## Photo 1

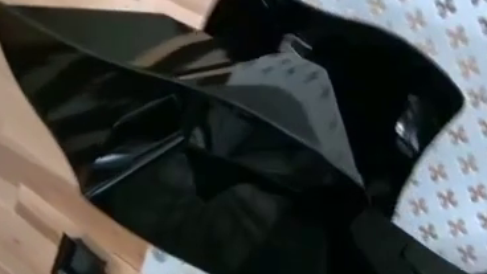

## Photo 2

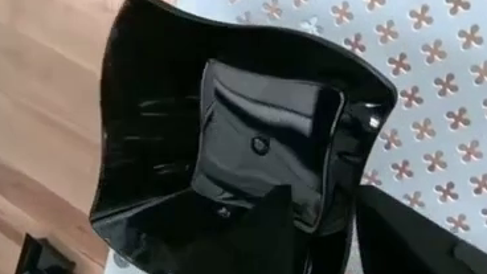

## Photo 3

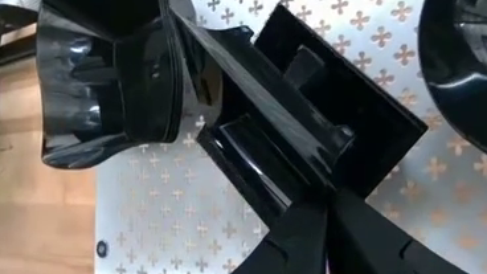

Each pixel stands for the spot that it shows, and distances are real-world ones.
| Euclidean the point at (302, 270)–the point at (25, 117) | 583 millimetres |
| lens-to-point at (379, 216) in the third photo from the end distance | 83 millimetres |
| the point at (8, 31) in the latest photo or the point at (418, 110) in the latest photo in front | the point at (418, 110) in the latest photo |
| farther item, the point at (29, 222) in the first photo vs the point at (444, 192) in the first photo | the point at (29, 222) in the first photo |
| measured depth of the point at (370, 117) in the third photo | 133 millimetres |
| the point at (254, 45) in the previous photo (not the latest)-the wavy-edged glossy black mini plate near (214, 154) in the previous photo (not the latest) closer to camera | the point at (254, 45) in the previous photo (not the latest) |
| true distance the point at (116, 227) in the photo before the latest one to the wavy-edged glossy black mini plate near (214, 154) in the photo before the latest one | 47 millimetres |
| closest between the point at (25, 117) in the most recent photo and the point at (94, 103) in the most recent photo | the point at (94, 103) in the most recent photo |
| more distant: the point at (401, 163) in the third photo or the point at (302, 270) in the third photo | the point at (401, 163) in the third photo |
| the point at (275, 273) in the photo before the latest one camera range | 71 millimetres |
